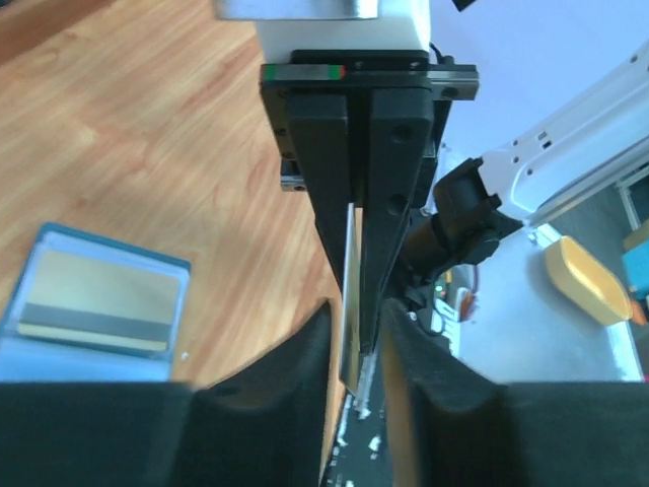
Guess how far pixel column 401, row 376 is from the lens. Measure in mm. A rough figure will do. -> 80mm.
Determine whether pixel column 460, row 169 is positioned farther from the camera than the beige card seen at column 99, row 299. -> Yes.
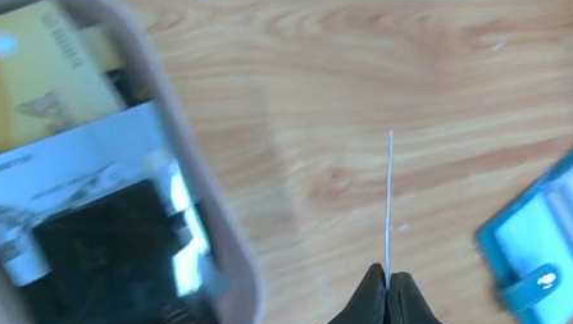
Guess how far pixel column 448, row 42 is from the lens. Measure in mm. A rough figure will do. -> 394mm.
Determine whether pixel column 180, row 299 is positioned farther from the camera than pixel column 508, row 49. -> No.
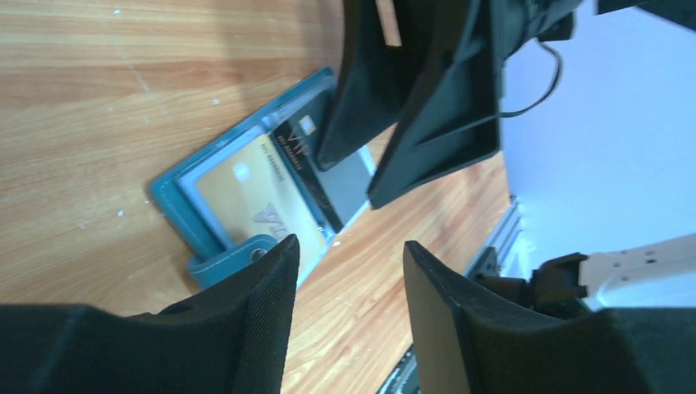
Guess how far the gold card seen at column 245, row 192 is from the lens. Measure in mm. A rough figure will do. -> 194mm.
Determine whether the black card seen at column 304, row 156 is positioned farther from the camera than the teal card holder seen at column 167, row 201. -> Yes.
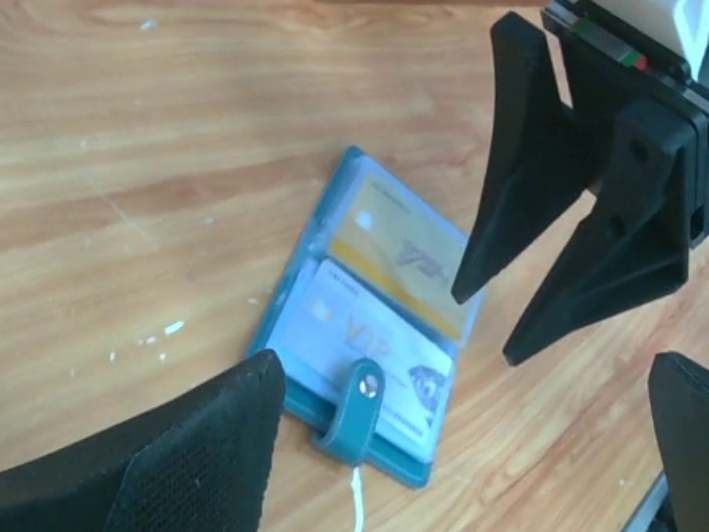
Guess how far the holder seen at column 313, row 404 is from the lens. Measure in mm. A rough figure will do. -> 293mm.
Determine whether pixel column 349, row 333 is positioned farther from the camera than pixel column 19, row 526. -> Yes.
